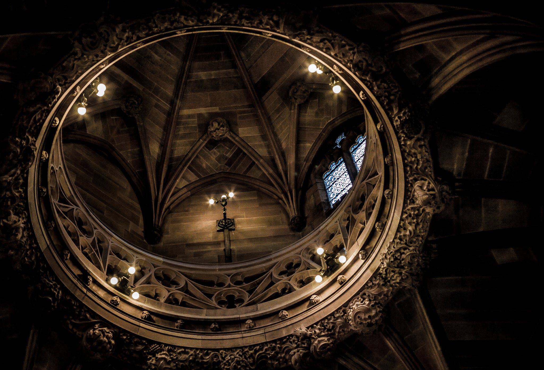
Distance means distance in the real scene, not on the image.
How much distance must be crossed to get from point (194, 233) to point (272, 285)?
3.65 m

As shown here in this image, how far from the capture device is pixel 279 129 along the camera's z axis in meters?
17.2

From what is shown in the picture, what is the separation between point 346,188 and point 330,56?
17.9 feet

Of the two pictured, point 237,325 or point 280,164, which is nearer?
point 237,325

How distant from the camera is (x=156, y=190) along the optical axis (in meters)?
16.6

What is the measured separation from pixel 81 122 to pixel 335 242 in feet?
26.7

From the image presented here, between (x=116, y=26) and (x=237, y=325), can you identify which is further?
(x=237, y=325)

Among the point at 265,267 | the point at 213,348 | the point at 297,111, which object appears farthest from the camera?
the point at 297,111

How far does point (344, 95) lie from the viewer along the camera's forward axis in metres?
15.9

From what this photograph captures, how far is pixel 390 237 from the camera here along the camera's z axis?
1108 centimetres

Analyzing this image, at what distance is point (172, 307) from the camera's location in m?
11.9

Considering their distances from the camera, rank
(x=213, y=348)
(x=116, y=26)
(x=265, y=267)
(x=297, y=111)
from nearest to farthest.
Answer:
(x=116, y=26), (x=213, y=348), (x=265, y=267), (x=297, y=111)

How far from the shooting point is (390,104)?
33.9ft

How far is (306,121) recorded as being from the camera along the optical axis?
1670 centimetres

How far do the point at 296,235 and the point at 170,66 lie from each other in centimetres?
658

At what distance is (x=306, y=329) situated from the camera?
36.4 feet

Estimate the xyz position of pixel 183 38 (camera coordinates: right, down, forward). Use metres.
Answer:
(-2.72, -4.52, 16.39)

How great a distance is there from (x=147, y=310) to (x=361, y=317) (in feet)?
15.0

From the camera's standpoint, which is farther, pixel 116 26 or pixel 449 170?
pixel 449 170

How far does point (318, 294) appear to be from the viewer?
38.7 ft

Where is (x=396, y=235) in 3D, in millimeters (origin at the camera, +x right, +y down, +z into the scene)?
(2567, 1033, 10922)

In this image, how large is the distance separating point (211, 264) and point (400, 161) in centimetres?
578

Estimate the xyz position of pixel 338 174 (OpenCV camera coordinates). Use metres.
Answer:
(1.94, -0.30, 15.61)
